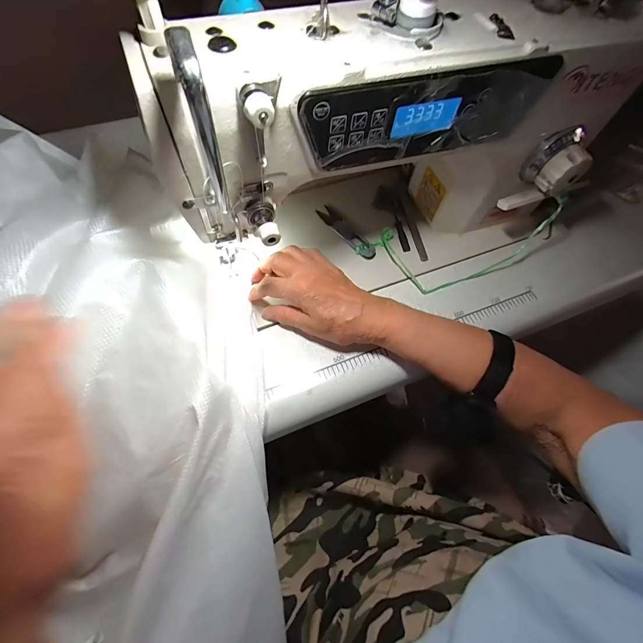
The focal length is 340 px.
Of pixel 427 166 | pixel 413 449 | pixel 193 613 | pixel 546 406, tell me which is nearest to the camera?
pixel 193 613

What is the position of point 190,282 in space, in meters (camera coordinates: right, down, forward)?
(-0.116, -0.034, 0.301)

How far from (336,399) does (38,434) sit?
0.243 m

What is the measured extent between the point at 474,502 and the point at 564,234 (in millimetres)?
356

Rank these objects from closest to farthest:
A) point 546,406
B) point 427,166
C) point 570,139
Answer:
1. point 546,406
2. point 570,139
3. point 427,166

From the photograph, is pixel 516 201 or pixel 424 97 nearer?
pixel 424 97

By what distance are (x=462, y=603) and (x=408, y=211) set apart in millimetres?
400

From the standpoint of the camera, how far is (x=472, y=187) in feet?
1.206

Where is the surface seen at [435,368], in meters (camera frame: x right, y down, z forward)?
(0.111, 0.046, 0.332)

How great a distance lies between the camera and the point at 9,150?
31.6 centimetres

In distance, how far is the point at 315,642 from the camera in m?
0.368

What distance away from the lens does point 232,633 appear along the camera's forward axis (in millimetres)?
272

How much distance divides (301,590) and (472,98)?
54.8cm

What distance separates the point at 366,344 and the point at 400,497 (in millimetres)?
223

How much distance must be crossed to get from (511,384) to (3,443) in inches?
13.77

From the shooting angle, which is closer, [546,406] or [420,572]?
[546,406]

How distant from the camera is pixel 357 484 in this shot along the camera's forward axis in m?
0.453

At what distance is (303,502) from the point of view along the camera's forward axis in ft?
1.603

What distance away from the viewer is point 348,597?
363 millimetres

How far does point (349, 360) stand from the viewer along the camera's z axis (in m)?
0.355

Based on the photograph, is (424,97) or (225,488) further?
(225,488)

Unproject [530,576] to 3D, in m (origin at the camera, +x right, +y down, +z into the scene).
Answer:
(0.151, 0.184, 0.245)

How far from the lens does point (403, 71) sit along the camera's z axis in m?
0.228
